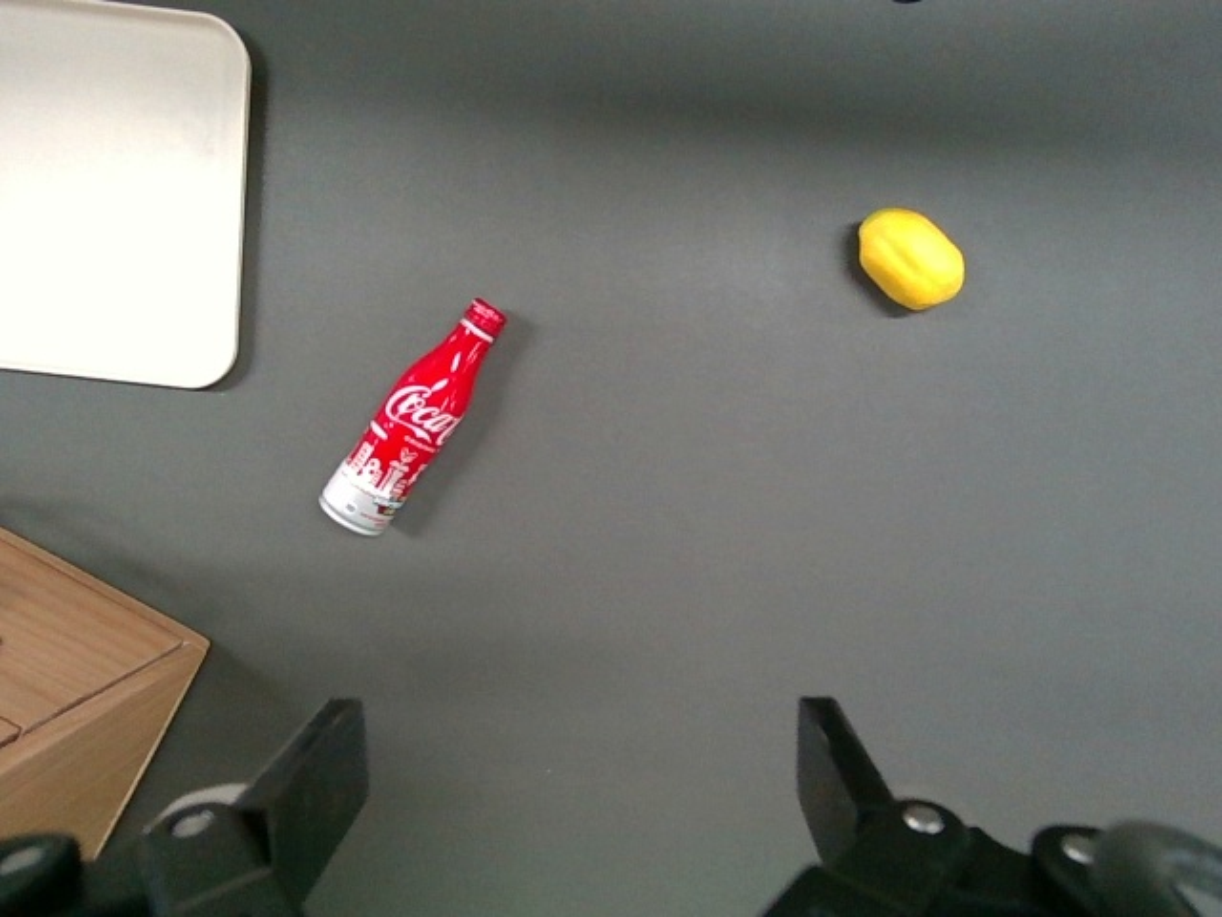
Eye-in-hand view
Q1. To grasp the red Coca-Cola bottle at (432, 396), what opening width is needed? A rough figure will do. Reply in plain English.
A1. The real-world width of the red Coca-Cola bottle at (432, 396) is close to 0.05m.

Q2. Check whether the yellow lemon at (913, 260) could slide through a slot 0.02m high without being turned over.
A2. no

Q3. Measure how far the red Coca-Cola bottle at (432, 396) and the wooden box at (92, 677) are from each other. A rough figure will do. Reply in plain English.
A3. Between the red Coca-Cola bottle at (432, 396) and the wooden box at (92, 677), the distance is 0.29m.

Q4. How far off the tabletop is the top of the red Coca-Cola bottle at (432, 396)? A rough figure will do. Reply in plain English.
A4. Measured up from the tabletop, the highest point of the red Coca-Cola bottle at (432, 396) is at 0.05m.

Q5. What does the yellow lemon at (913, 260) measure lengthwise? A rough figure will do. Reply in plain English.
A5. The maximum extent of the yellow lemon at (913, 260) is roughly 0.08m.

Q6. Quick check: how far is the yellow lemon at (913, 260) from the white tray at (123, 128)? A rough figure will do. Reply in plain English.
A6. The actual distance between the yellow lemon at (913, 260) and the white tray at (123, 128) is close to 0.58m.

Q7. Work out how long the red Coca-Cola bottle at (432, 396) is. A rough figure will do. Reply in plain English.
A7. The longest measurement of the red Coca-Cola bottle at (432, 396) is around 0.19m.

